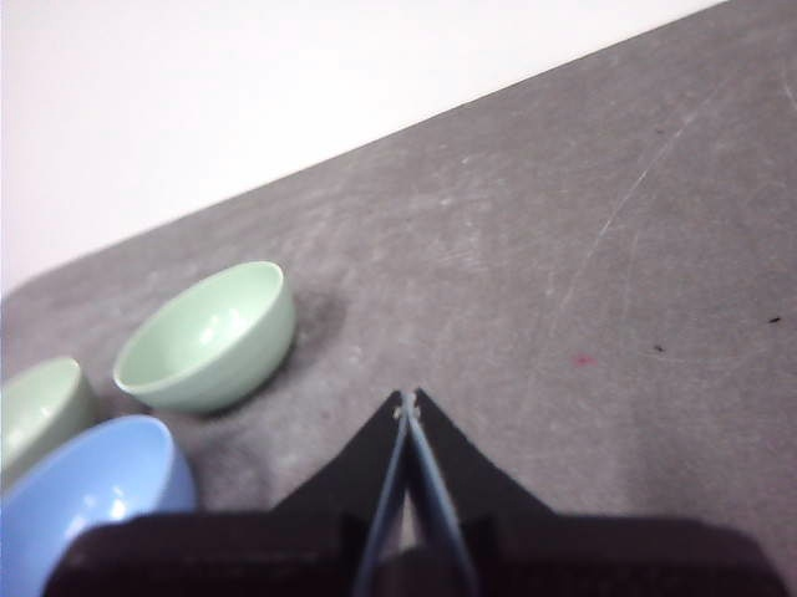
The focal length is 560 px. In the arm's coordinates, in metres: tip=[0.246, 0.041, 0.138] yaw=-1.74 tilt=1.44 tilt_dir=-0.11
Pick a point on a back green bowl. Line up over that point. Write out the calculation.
Back green bowl: at (213, 338)
Going straight down, the gripper lands: below the picture
Gap right in the picture ≈ -0.214 m
Gap up in the picture ≈ 0.283 m
Picture right, in the arm's axes = (cos(yaw), sin(yaw)) = (cos(-1.74), sin(-1.74)) = (-0.168, -0.986)
Picture up, in the arm's axes = (-sin(yaw), cos(yaw)) = (0.986, -0.168)
Move = gap right × picture right + gap up × picture up = -0.214 × (-0.168, -0.986) + 0.283 × (0.986, -0.168) = (0.315, 0.163) m
Goal = tip + move = (0.246, 0.041) + (0.315, 0.163) = (0.561, 0.204) m
Length of the move = √(0.315² + 0.163²) = 0.355 m
Lined up to begin with (within 0.02 m)? 0.355 ≥ 0.02, so no
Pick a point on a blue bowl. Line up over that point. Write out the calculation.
Blue bowl: at (94, 496)
Going straight down, the gripper lands: below the picture
Gap right in the picture ≈ -0.246 m
Gap up in the picture ≈ 0.132 m
Picture right, in the arm's axes = (cos(yaw), sin(yaw)) = (cos(-1.74), sin(-1.74)) = (-0.168, -0.986)
Picture up, in the arm's axes = (-sin(yaw), cos(yaw)) = (0.986, -0.168)
Move = gap right × picture right + gap up × picture up = -0.246 × (-0.168, -0.986) + 0.132 × (0.986, -0.168) = (0.171, 0.220) m
Goal = tip + move = (0.246, 0.041) + (0.171, 0.220) = (0.417, 0.261) m
Length of the move = √(0.171² + 0.220²) = 0.279 m
Lined up to begin with (within 0.02 m)? 0.279 ≥ 0.02, so no
